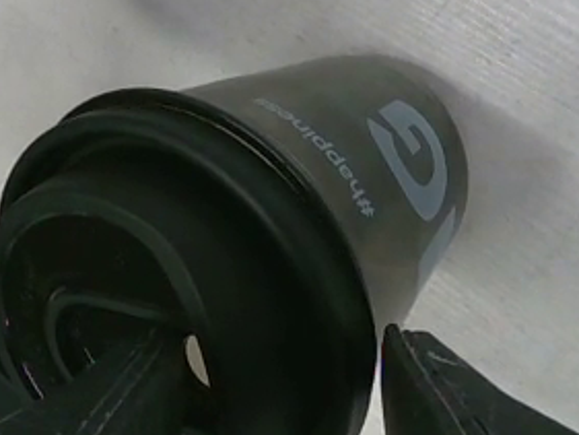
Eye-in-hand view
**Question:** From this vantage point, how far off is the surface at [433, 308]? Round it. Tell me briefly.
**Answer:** About 10 inches.

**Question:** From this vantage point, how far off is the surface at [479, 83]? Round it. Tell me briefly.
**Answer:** About 8 inches.

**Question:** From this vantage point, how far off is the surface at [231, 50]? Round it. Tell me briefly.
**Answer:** About 10 inches.

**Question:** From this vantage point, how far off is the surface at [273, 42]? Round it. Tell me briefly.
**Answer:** About 10 inches.

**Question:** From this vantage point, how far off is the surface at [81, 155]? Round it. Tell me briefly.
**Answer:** About 6 inches.

